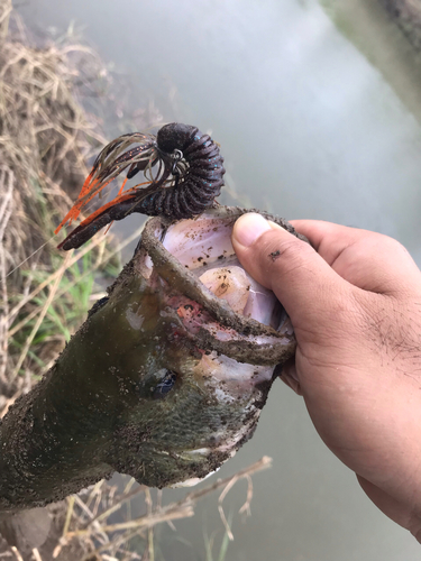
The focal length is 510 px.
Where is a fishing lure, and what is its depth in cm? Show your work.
Pixel: (161, 187)
Edges: (55, 230), (219, 152)
Apparent span = sqrt((219 - 55)^2 + (230 - 152)^2) = 182 px
Actual span: about 8.5 cm
Depth = focal length * actual span / apparent span = 510 * 8.5 / 182 = 23.8 cm
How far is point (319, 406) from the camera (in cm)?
24.4
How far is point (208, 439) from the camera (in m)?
0.246
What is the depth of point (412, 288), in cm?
27.3
